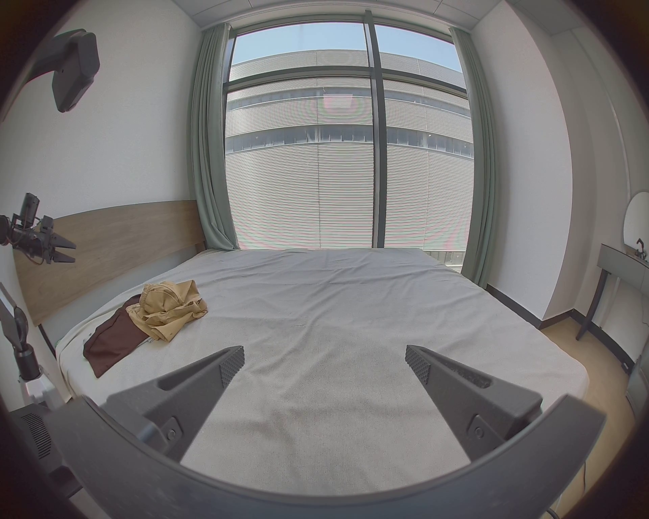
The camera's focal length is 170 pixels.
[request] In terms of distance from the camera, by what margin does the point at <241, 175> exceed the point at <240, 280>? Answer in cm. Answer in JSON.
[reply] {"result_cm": 52.3}
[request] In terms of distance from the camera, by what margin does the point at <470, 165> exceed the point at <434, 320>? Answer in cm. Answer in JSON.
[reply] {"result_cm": 70.9}
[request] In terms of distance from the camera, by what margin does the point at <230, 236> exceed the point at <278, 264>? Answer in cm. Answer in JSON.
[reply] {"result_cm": 37.5}
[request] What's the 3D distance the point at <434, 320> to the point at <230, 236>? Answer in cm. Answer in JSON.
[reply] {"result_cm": 159.4}
